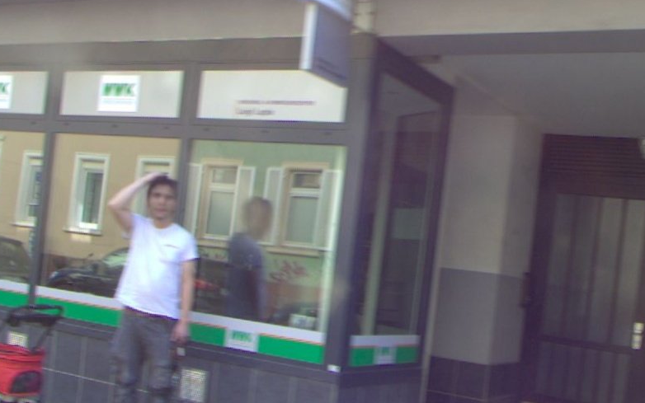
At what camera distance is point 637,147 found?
793 cm

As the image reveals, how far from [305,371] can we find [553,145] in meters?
4.30

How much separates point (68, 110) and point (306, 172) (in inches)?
215

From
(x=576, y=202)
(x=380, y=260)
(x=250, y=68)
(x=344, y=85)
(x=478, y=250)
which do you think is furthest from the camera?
(x=576, y=202)

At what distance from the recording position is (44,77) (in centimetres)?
716

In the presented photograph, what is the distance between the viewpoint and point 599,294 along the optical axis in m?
7.99

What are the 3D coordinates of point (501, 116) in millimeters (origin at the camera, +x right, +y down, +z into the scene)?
(1730, -786, 7836)

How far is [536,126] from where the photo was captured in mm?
8127

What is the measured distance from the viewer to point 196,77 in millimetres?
6197

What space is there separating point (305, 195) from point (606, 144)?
6461mm

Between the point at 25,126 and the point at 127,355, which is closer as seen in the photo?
the point at 127,355

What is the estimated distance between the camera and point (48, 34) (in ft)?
23.5

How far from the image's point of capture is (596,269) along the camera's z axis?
806 cm

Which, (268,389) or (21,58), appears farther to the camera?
(21,58)

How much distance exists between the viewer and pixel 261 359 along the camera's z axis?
18.4ft

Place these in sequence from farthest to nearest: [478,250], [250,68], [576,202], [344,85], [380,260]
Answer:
[576,202]
[478,250]
[380,260]
[250,68]
[344,85]

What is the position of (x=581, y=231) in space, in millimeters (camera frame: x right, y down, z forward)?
(2683, 285, 8211)

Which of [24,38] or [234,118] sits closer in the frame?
[234,118]

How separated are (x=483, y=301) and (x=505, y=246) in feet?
1.82

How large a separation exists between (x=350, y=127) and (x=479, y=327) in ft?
10.1

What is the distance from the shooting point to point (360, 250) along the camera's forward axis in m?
5.38

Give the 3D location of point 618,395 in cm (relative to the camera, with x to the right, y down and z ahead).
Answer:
(296, 185, 773)

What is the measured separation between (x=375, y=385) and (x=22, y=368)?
239 cm
